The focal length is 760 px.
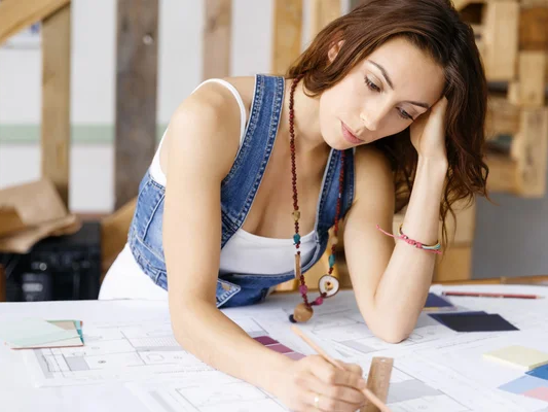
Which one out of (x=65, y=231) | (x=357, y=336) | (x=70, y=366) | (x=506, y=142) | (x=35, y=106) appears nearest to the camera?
(x=70, y=366)

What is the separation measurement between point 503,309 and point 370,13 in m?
0.74

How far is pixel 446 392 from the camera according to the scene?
1.21m

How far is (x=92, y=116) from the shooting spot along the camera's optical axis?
5.90 meters

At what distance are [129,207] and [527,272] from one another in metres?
2.19

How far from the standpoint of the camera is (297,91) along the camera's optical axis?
1.62 meters

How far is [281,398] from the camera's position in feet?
3.66

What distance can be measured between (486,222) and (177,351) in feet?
9.85

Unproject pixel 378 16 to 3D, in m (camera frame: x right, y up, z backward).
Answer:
(0.20, 0.36, -1.45)

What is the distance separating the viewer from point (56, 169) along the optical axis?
309cm

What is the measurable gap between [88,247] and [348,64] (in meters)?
1.75

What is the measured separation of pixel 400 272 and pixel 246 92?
1.61 feet

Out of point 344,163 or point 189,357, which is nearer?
point 189,357

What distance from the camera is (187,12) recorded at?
5844 mm

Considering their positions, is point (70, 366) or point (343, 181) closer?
point (70, 366)

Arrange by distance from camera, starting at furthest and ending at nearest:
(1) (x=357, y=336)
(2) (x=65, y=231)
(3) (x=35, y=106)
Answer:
(3) (x=35, y=106)
(2) (x=65, y=231)
(1) (x=357, y=336)

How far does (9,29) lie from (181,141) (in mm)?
1785

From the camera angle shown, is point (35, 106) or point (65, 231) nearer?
point (65, 231)

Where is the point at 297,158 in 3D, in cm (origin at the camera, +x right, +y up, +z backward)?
(5, 10, -164)

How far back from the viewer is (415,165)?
177 centimetres

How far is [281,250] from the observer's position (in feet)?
5.35

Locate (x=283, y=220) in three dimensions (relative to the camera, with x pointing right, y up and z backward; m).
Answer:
(0.02, -0.03, -1.64)

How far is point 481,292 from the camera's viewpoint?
1.87 meters
